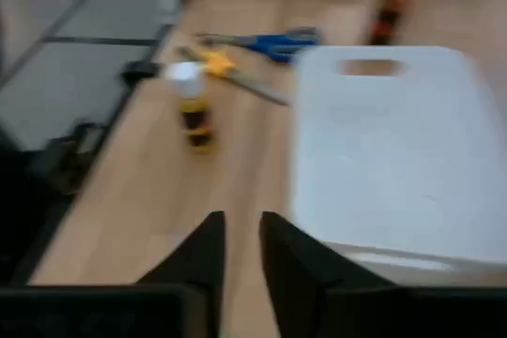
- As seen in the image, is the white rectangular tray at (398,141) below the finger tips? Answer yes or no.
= No.
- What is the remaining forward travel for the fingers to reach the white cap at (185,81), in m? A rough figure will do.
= 0.17
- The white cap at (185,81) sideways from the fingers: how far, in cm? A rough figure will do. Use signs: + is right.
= -3
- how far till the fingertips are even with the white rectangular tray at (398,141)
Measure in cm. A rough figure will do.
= 20
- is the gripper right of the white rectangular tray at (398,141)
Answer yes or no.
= No.
